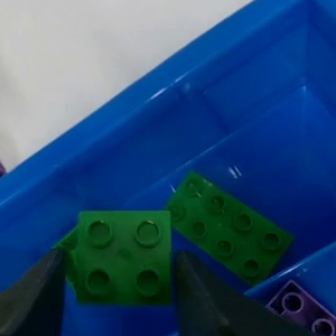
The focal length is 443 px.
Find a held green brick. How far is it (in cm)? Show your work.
Pixel: (121, 256)
Edge pixels: (76, 258), (169, 258)
Apparent span = 169 − 76 = 93 px
Actual span ≈ 3.0 cm
Depth = focal length × actual span / apparent span = 443 × 3.0 / 93 = 14.3 cm
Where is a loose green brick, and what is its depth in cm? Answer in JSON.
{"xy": [230, 231], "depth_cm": 22.1}
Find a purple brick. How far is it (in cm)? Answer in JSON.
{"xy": [304, 310], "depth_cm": 19.5}
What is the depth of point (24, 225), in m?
0.216
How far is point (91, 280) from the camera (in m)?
0.143
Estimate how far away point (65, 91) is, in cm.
29.1
